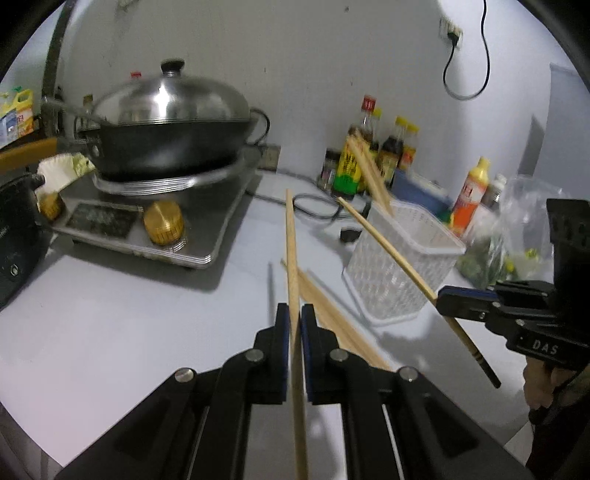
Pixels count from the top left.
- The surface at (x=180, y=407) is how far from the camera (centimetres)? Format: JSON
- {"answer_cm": 5.3}
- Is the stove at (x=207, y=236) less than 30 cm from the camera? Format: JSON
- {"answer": true}
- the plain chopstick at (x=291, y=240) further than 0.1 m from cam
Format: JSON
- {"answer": true}
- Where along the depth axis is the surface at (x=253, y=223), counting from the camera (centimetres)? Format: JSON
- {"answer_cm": 37.9}
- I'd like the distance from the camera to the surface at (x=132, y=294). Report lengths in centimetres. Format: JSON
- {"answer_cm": 21.5}
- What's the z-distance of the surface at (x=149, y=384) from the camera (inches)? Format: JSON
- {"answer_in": 5.7}
